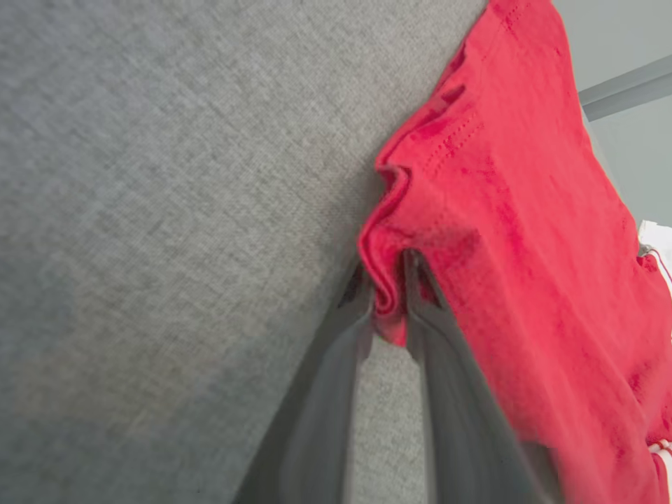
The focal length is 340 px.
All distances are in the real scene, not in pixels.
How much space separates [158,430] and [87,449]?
0.01m

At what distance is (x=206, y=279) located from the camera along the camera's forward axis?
82 mm

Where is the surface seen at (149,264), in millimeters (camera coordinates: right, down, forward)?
(-39, 2, 76)

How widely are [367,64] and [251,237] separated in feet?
0.23

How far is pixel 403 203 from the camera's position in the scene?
101mm

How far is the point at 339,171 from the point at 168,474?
8.4 cm

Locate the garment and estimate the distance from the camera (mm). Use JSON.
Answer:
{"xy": [526, 245], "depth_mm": 144}

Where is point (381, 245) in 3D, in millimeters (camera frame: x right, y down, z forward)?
(13, -2, 99)

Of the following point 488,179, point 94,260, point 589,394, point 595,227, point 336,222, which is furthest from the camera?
point 595,227

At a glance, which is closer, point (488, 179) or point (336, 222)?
point (336, 222)

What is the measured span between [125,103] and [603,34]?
2.189ft

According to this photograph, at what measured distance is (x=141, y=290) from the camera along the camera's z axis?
75mm

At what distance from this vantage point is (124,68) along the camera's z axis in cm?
7.6

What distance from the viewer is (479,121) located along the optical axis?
134mm

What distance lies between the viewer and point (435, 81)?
0.13 m

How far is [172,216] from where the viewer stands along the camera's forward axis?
3.11 inches

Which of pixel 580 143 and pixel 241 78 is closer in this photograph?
pixel 241 78

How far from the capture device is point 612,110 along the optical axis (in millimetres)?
543
